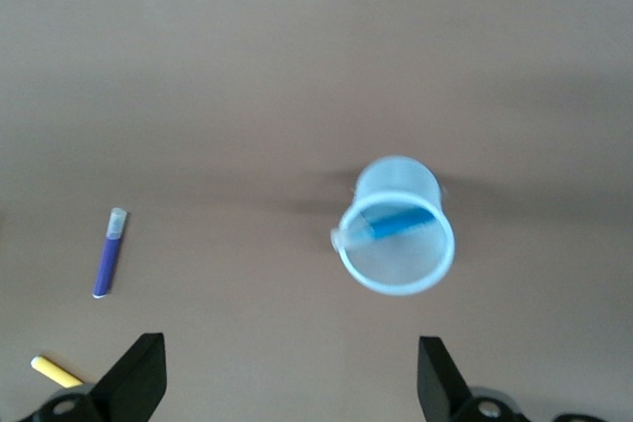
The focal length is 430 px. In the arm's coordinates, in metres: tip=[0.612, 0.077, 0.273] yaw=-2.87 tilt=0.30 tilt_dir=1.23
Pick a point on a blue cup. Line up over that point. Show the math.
Blue cup: at (399, 183)
Spot straight below the gripper: (358, 152)
Gap right in the image: about 0.039 m
Gap up in the image: about -0.006 m
Image right, in the arm's axes = (cos(yaw), sin(yaw)) = (cos(-2.87), sin(-2.87)) = (-0.963, -0.268)
Image up, in the arm's axes = (-sin(yaw), cos(yaw)) = (0.268, -0.963)
Move = gap right * image right + gap up * image up = 0.039 * (-0.963, -0.268) + (-0.006) * (0.268, -0.963) = (-0.039, -0.005) m
Goal = tip + move = (0.612, 0.077) + (-0.039, -0.005) = (0.573, 0.072) m
Length of the move = sqrt((-0.039)^2 + (-0.005)^2) = 0.039 m
Already lined up (within 0.02 m)? 0.039 >= 0.02, so no
